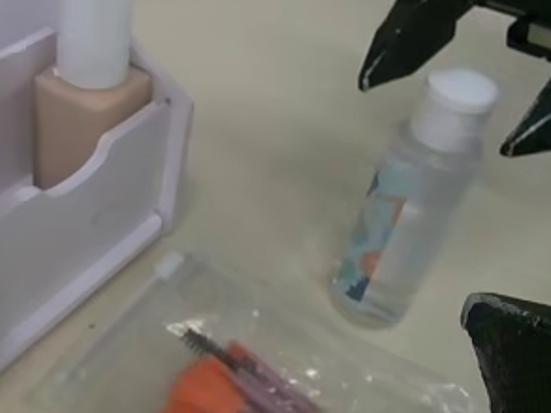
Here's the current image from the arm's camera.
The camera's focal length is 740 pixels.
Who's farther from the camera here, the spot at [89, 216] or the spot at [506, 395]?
The spot at [89, 216]
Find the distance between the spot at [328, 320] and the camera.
12 in
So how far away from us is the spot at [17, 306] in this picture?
9 in
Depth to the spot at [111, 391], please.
10 in
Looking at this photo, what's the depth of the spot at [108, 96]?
10 in
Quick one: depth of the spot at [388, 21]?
10 in
